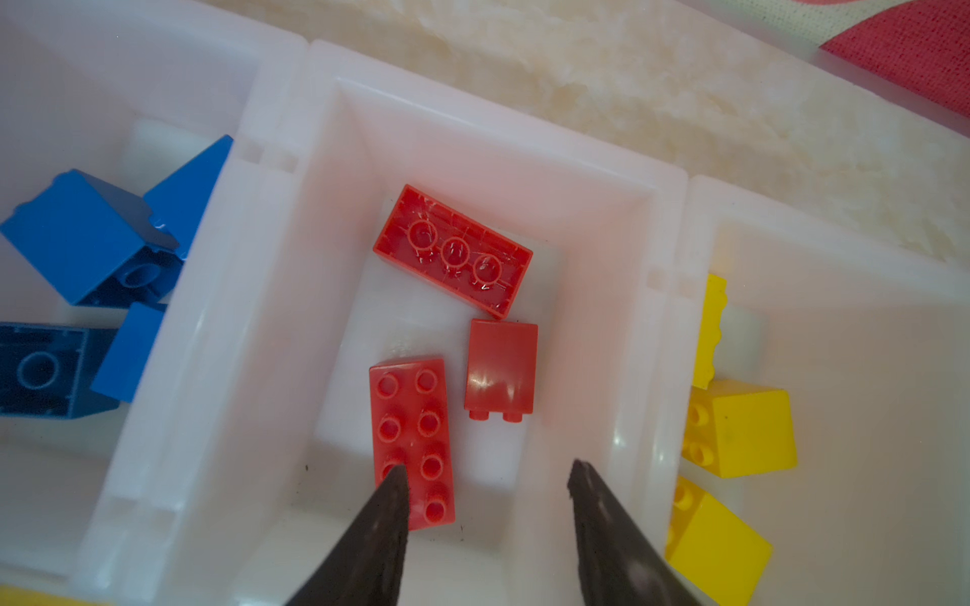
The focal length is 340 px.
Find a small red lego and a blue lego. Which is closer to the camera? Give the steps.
Small red lego: at (409, 396), depth ≈ 14.7 cm
Blue lego: at (119, 373), depth ≈ 12.7 cm
Depths: 12.7 < 14.7
Closer: blue lego
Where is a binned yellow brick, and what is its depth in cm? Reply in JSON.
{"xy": [715, 552], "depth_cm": 14.3}
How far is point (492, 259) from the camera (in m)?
0.155
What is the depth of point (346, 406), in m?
0.161
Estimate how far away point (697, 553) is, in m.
0.142
